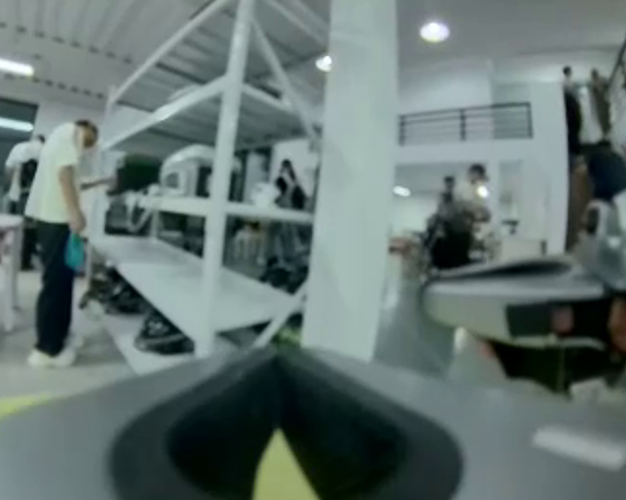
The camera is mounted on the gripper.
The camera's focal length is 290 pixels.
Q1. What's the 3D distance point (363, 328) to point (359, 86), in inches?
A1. 37.6 inches

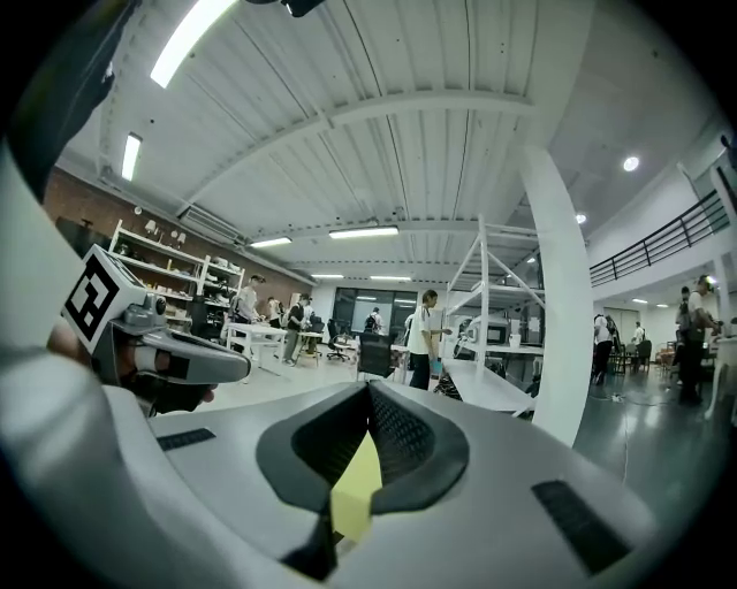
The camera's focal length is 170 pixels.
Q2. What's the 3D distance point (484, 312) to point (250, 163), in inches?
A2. 109.7 inches

